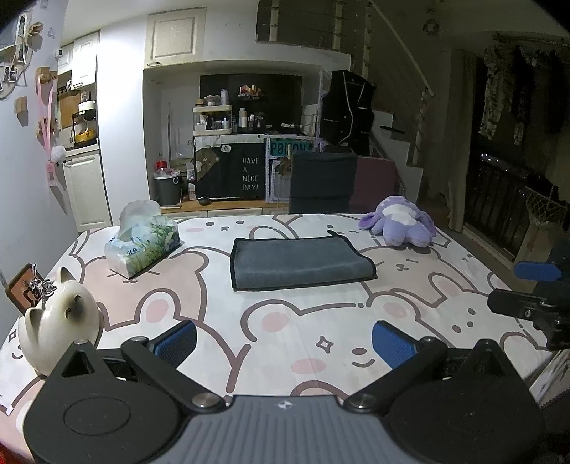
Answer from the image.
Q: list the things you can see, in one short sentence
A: a black gripper, a dark flat rectangle, a pale purple plush-looking thing, a patterned tissue pack, a rounded cream object with dark spots, and white cabinets.
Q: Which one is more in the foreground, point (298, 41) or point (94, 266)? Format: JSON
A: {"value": "point (94, 266)"}
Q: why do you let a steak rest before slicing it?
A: so it keeps more of its juices
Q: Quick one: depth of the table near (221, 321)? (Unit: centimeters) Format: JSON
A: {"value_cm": 43}
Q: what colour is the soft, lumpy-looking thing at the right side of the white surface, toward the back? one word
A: purple
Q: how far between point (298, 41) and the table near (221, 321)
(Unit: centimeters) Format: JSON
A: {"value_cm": 222}
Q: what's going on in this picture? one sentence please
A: a black two-fingered gripper is held over a white patterned surface with a few items on it, in a room with white cabinets and cluttered shelves behind.
